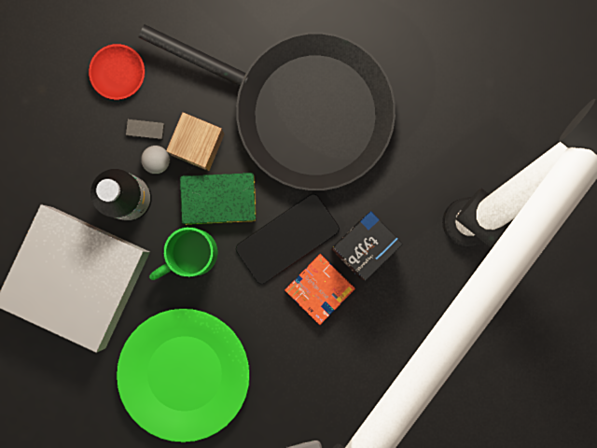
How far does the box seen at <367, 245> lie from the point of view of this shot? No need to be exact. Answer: 5 feet
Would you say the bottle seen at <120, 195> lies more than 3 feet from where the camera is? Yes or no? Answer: yes
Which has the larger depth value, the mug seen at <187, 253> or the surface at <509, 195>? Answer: the mug seen at <187, 253>
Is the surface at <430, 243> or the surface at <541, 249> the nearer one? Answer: the surface at <541, 249>
